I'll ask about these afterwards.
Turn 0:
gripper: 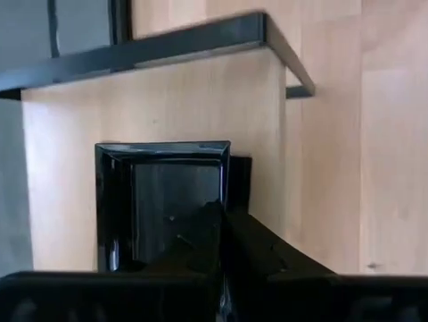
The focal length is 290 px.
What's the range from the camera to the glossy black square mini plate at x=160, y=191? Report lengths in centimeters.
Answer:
about 13.1 centimeters
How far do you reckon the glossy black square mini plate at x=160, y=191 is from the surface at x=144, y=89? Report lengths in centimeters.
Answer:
about 6.4 centimeters
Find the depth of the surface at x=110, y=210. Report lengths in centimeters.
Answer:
about 13.5 centimeters
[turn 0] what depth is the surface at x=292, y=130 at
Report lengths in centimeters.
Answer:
about 27.7 centimeters
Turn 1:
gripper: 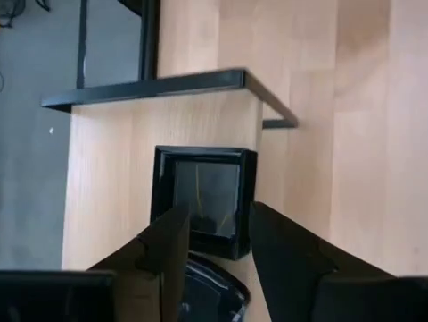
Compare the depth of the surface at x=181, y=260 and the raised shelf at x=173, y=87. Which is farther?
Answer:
the raised shelf at x=173, y=87
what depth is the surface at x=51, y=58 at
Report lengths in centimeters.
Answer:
about 188.3 centimeters
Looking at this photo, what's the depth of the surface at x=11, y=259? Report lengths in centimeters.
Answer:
about 195.2 centimeters
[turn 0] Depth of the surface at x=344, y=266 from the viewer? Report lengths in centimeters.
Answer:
about 26.5 centimeters
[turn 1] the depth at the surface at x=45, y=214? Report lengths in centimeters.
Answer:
about 179.9 centimeters
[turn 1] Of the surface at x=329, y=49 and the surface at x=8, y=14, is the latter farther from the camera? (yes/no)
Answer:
yes
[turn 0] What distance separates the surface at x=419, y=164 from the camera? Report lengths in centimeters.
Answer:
about 23.8 centimeters
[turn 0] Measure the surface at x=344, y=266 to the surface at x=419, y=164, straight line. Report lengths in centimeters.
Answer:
about 10.6 centimeters
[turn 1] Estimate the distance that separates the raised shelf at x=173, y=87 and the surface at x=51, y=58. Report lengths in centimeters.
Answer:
about 211.0 centimeters
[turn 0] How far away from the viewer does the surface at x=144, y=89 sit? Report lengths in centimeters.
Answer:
about 16.1 centimeters
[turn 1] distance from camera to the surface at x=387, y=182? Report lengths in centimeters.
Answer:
about 29.1 centimeters
